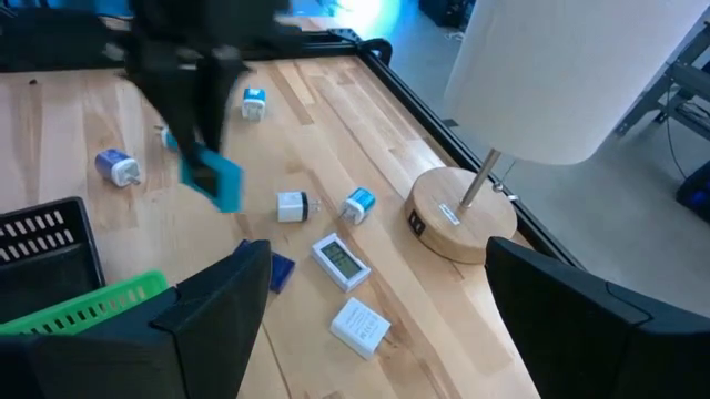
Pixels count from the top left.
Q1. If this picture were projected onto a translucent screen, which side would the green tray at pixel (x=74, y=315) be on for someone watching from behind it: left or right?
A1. right

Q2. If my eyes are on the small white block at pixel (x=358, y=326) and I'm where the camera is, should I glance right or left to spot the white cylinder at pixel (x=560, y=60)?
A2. right

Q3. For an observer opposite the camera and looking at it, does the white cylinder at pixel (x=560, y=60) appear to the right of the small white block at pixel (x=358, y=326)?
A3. no

